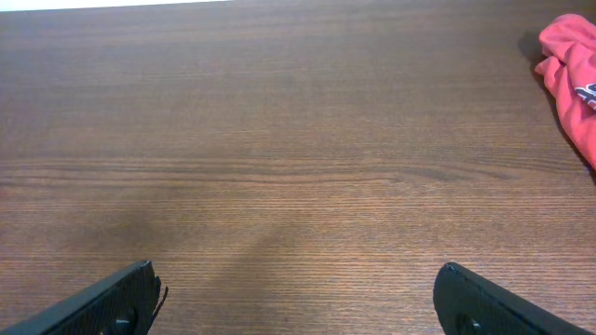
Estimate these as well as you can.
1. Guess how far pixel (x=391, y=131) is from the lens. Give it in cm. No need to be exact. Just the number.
31
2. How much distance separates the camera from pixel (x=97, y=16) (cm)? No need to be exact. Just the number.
53
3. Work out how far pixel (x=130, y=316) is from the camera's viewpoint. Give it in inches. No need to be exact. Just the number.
3
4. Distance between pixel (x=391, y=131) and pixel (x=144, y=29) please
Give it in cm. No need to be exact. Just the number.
43
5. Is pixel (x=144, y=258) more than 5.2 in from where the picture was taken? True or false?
true
